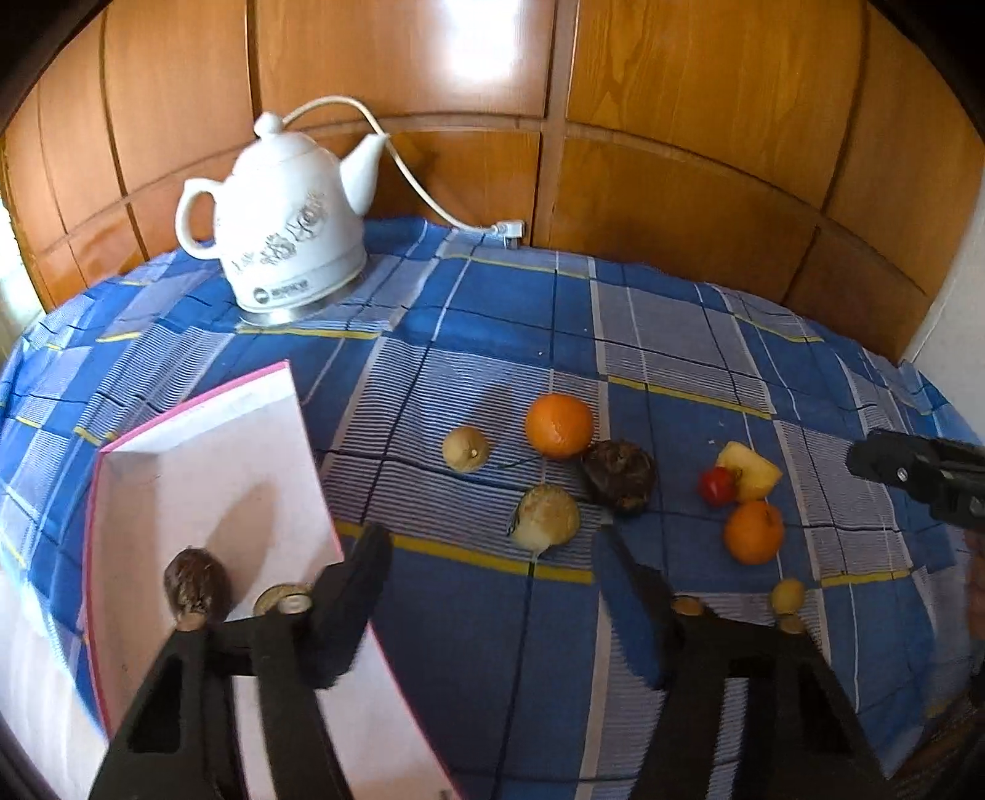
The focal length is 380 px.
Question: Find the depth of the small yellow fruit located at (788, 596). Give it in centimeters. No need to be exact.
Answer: 16 centimeters

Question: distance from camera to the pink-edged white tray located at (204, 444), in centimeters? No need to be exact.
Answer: 22 centimeters

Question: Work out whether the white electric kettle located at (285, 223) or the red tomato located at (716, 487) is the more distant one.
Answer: the white electric kettle

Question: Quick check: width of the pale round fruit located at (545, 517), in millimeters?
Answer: 32 millimeters

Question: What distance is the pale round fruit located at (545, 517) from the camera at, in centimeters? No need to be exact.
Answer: 18 centimeters

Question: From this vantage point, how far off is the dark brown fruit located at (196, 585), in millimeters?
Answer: 136 millimeters

